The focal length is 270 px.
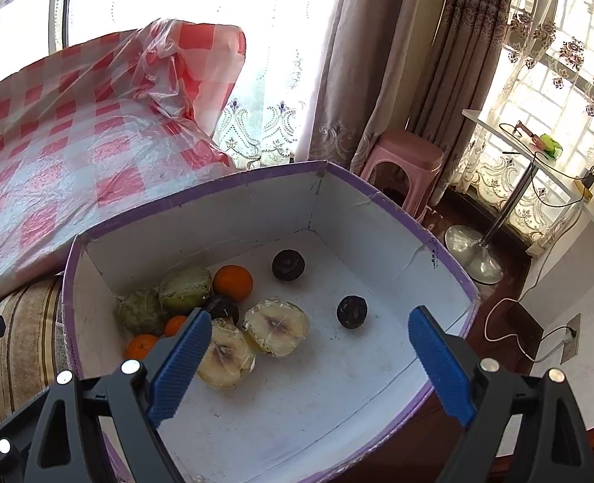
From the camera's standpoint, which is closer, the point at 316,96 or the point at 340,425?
the point at 340,425

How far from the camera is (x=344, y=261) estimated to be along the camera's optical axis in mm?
362

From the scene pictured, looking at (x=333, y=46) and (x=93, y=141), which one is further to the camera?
(x=333, y=46)

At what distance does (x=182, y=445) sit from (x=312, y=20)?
1.209 metres

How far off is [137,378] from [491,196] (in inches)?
73.20

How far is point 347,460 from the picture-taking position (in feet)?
0.362

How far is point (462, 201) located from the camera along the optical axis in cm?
146.2

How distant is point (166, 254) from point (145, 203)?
7.1 cm

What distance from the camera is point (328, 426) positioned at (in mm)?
215

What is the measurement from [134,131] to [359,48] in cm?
82.8

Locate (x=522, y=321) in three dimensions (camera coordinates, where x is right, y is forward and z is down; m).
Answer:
(1.106, 0.927, 0.402)

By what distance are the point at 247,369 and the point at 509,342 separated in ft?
4.206

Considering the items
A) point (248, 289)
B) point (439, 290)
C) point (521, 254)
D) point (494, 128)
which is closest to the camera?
point (439, 290)

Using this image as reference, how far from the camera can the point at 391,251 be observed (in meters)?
0.296

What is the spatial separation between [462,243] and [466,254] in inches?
3.40

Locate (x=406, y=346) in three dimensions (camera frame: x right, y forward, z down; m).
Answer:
(0.129, 0.283, 0.125)

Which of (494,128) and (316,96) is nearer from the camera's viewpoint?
(494,128)

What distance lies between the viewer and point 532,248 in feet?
3.734

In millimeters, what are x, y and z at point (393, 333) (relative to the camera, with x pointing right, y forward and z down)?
(115, 294, 111)

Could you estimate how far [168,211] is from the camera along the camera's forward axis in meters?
0.246

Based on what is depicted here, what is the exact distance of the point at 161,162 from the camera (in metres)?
0.282

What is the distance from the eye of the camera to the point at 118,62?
0.417m

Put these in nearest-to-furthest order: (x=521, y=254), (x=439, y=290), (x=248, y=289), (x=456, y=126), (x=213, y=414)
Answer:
(x=213, y=414) < (x=439, y=290) < (x=248, y=289) < (x=456, y=126) < (x=521, y=254)
